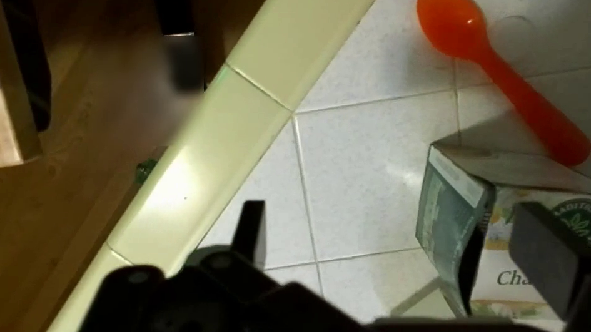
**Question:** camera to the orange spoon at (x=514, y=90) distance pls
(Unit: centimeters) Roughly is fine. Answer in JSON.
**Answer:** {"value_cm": 29}

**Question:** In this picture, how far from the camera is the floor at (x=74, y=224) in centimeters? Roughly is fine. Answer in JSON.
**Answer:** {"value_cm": 133}

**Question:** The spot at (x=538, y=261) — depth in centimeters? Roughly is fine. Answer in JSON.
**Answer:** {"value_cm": 14}

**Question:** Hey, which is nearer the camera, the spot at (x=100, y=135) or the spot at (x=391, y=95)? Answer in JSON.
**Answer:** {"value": "spot at (x=391, y=95)"}

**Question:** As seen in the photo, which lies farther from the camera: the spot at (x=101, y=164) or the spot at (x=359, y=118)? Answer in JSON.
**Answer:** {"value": "spot at (x=101, y=164)"}

